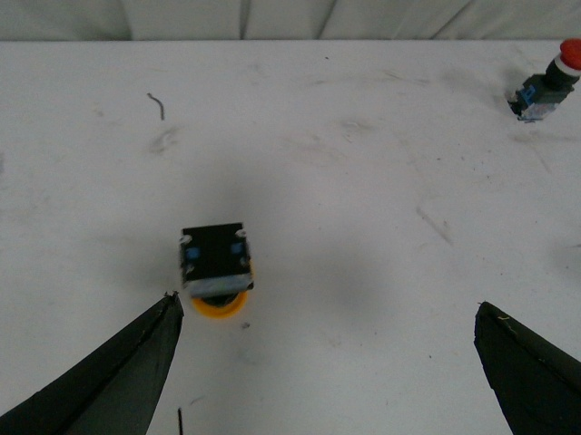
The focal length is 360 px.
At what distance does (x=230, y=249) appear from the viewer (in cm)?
18.7

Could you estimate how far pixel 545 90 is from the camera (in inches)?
13.83

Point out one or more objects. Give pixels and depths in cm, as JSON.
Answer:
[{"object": "yellow button", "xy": [215, 265], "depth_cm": 18.2}]

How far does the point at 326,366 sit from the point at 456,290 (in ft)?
0.395

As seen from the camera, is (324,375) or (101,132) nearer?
(324,375)

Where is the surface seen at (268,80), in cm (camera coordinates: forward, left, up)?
(35.6, 2.2, 14.1)

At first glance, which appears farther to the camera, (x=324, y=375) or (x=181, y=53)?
(x=181, y=53)

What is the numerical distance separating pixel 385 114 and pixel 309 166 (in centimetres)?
10.7

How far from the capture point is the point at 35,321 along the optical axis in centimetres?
22.6

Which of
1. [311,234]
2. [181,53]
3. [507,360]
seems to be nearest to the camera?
[507,360]

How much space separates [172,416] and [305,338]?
9.4 centimetres

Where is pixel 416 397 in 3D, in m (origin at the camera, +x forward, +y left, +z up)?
(0.238, -0.083, -0.116)

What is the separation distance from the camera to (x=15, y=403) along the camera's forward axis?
0.673ft

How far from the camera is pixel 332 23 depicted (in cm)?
37.1

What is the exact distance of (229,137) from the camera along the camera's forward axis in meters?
0.316

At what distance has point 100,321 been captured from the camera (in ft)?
0.758

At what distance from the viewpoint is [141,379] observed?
0.079 meters

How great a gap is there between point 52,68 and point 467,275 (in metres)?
0.402
